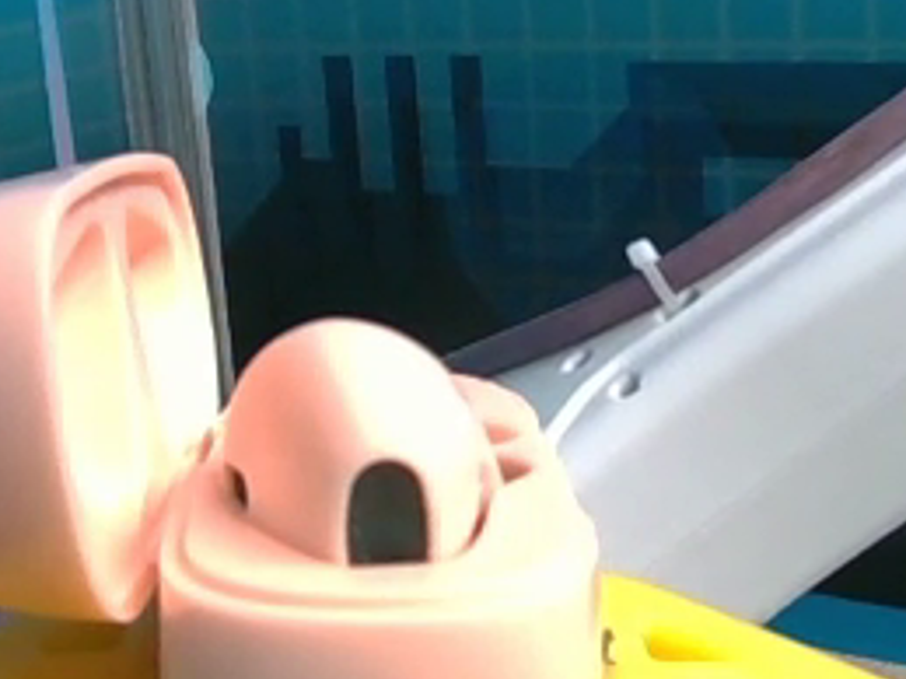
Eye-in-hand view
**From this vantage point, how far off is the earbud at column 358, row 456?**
~6.3 centimetres

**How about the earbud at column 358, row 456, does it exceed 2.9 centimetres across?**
no

